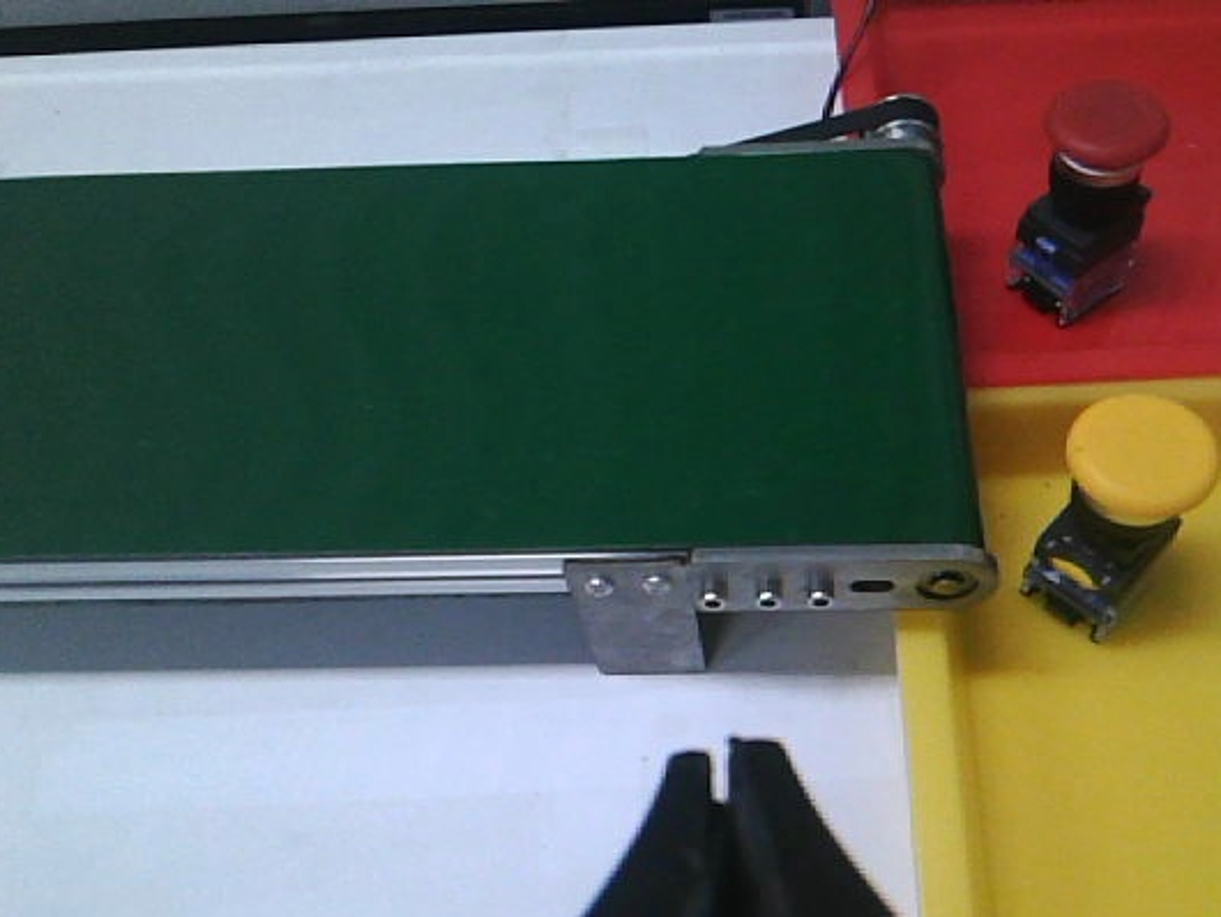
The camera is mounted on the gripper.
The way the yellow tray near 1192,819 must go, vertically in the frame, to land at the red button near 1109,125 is up.
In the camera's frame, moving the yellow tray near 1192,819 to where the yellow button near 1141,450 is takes 2.3 centimetres to the left, 10.2 centimetres up and 2.5 centimetres back.
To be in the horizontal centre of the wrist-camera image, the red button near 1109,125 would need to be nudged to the left.
